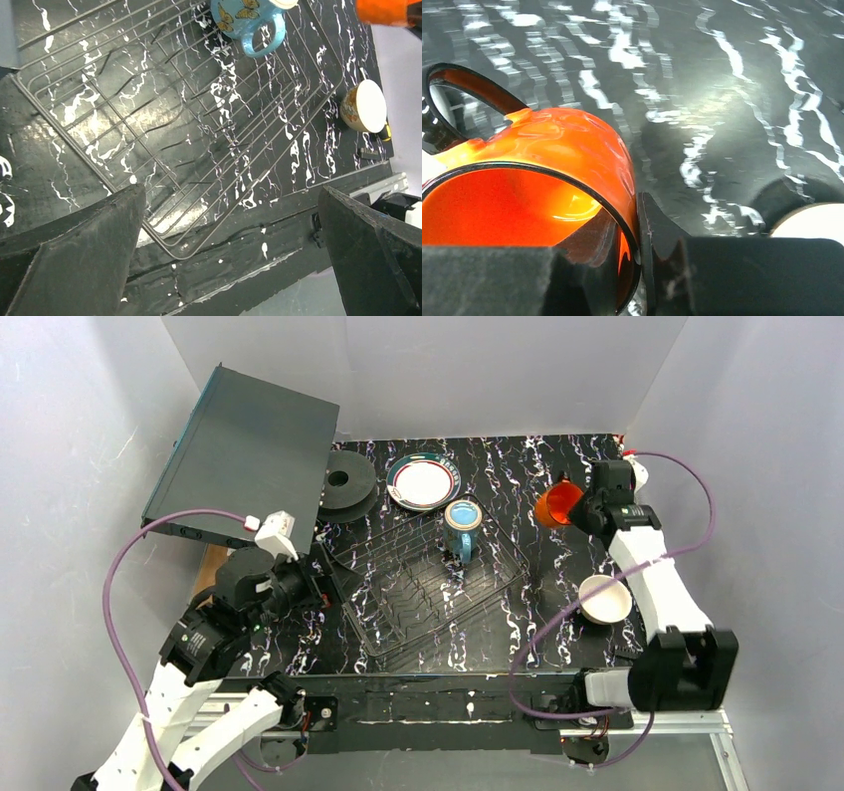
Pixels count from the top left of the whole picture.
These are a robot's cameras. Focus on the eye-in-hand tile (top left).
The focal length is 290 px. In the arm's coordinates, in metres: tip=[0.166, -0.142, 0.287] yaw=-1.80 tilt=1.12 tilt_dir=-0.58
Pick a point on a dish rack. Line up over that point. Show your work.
Dish rack: pixel (176, 135)
Going straight down, the gripper lands at: (107, 190)
Error right in the picture ≈ 0.093 m
Error up in the picture ≈ 0.082 m
Picture right, in the arm's axes = (cos(yaw), sin(yaw)) = (cos(-1.80), sin(-1.80)) = (-0.227, -0.974)
Picture up, in the arm's axes = (-sin(yaw), cos(yaw)) = (0.974, -0.227)
Move = error right · picture right + error up · picture up = 0.093 · (-0.227, -0.974) + 0.082 · (0.974, -0.227) = (0.059, -0.109) m
Target = tip + move = (0.166, -0.142) + (0.059, -0.109) = (0.225, -0.251) m
Length of the move = √(0.059² + (-0.109)²) = 0.124 m
Lined up before the move (within 0.02 m)? 0.124 ≥ 0.02, so no
